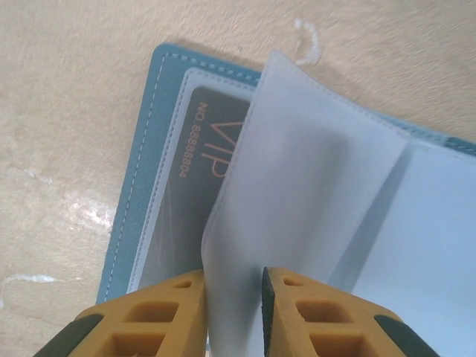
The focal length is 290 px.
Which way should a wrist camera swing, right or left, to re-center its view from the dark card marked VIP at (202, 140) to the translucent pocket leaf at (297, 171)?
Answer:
right
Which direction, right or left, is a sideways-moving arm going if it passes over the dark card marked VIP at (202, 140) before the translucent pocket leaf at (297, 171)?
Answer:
right
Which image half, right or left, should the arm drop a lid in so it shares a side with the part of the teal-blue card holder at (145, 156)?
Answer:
left
